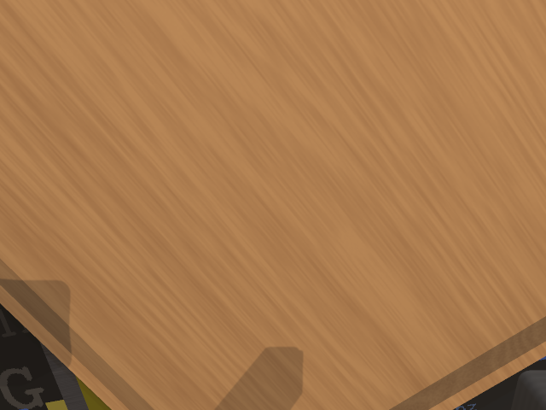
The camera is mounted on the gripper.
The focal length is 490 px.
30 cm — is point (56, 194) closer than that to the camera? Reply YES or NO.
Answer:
YES
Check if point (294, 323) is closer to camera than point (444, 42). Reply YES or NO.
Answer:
NO
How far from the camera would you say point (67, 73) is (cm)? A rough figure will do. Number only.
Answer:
14
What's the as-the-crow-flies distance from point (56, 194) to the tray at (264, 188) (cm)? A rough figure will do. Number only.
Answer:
7
